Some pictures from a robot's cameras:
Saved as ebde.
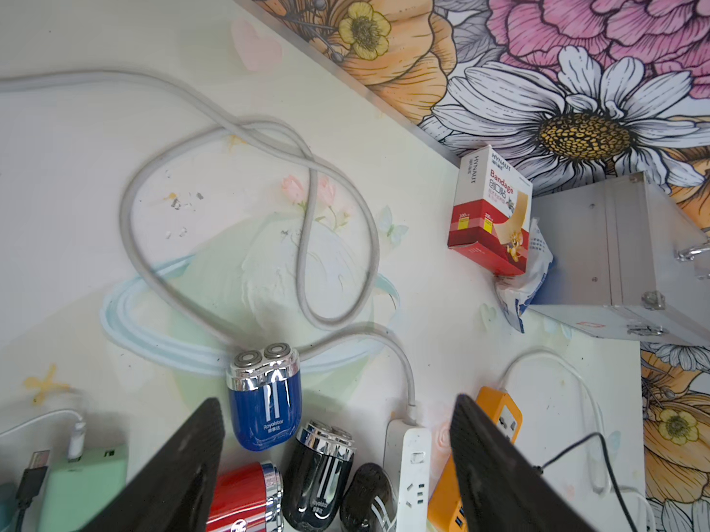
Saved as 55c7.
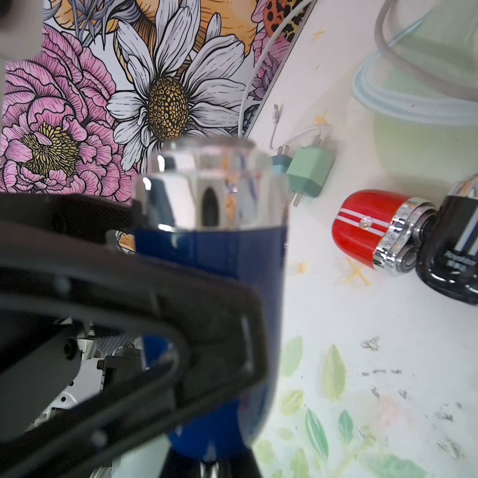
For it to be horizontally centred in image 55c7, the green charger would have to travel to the left.
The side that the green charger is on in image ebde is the left.
